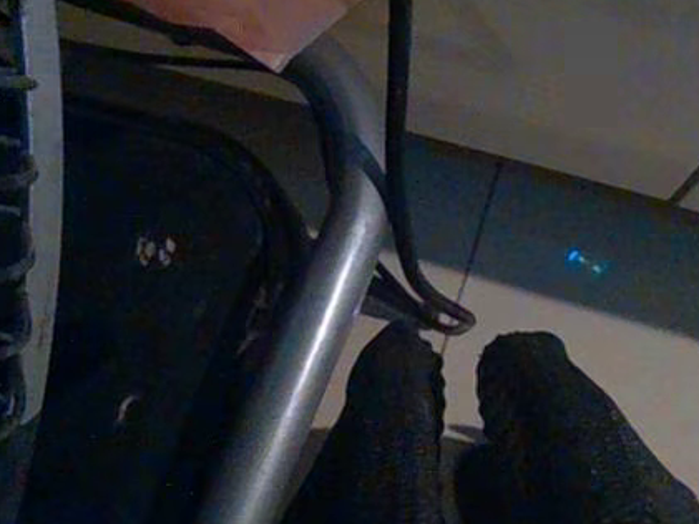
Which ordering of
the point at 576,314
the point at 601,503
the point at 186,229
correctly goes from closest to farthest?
the point at 601,503 → the point at 186,229 → the point at 576,314

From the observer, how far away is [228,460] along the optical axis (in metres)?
0.22

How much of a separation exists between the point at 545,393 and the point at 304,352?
154 millimetres

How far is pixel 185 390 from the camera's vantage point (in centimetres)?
24.6

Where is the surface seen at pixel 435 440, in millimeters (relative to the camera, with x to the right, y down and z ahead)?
(10, 21, 75)

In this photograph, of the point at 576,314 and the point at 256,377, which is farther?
the point at 576,314

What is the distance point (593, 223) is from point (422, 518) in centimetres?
60.0

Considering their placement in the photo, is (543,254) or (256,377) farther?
(543,254)

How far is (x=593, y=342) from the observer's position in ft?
1.94

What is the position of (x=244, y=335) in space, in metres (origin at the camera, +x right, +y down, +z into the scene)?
(-0.038, 0.028, 0.249)

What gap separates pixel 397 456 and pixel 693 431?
0.59 meters

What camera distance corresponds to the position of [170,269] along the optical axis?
0.26 metres

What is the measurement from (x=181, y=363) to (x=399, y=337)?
169 mm

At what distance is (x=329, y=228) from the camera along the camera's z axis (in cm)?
23.2

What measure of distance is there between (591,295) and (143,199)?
45.2 centimetres

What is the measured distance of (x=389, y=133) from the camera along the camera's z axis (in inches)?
9.68

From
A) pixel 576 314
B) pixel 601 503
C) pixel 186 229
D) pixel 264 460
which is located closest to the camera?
pixel 601 503

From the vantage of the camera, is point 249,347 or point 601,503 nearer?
point 601,503

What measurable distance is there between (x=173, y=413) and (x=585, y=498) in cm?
20.6

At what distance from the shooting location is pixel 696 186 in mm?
510

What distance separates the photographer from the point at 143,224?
0.885 feet

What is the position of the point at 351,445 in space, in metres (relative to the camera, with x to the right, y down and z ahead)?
(0.000, 0.020, 0.070)

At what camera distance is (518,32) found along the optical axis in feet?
1.34
